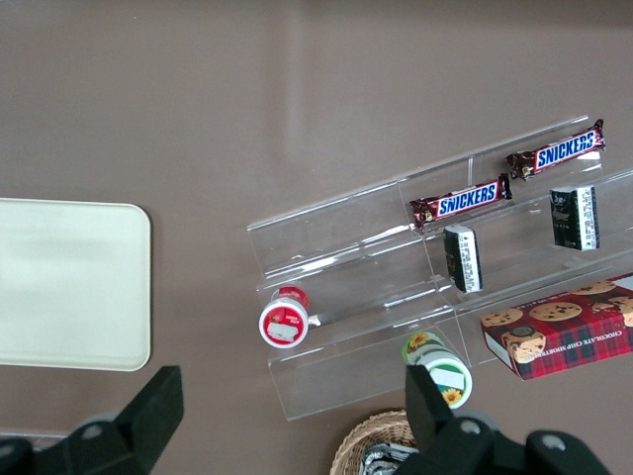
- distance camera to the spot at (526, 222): 0.574 metres.
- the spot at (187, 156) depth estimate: 0.580 metres.
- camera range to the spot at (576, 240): 0.435 metres.
